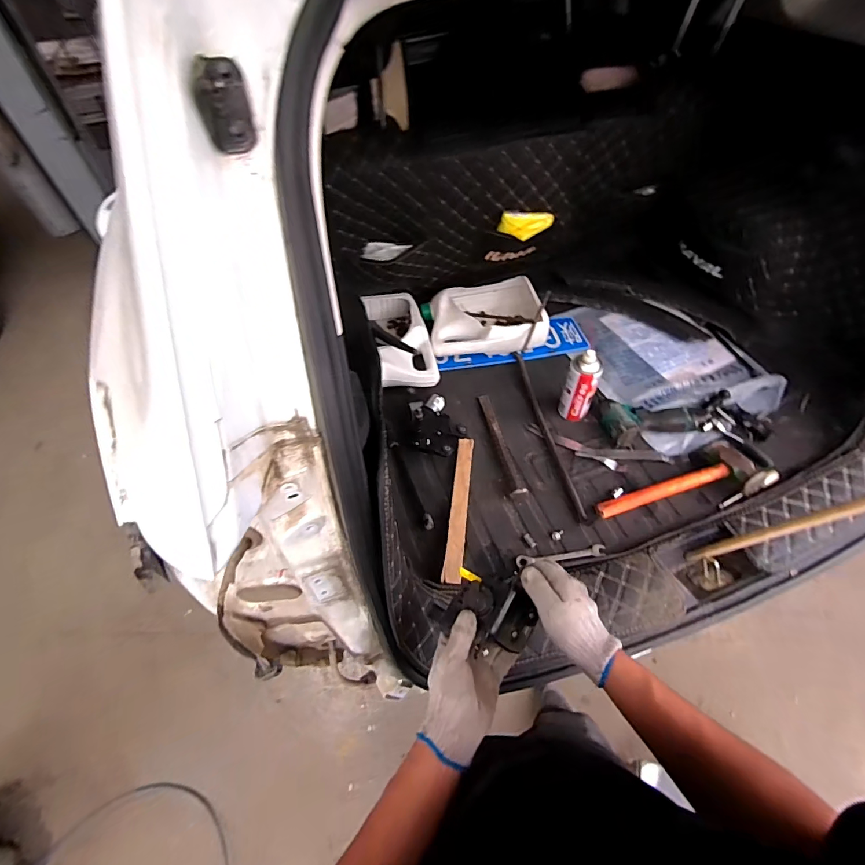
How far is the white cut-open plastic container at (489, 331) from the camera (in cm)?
112.4
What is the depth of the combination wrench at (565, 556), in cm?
78.8
